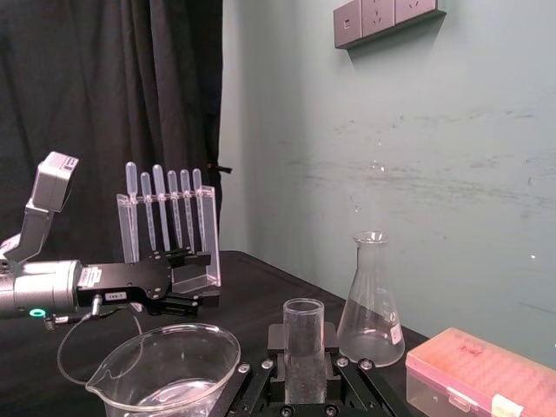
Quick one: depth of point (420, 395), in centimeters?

~33.3cm

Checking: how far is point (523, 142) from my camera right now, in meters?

~0.567m

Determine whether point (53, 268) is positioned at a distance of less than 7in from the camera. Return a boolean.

false

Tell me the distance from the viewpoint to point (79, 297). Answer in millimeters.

~364mm

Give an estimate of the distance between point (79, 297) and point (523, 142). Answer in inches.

~27.0in

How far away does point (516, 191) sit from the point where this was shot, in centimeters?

~58.6cm

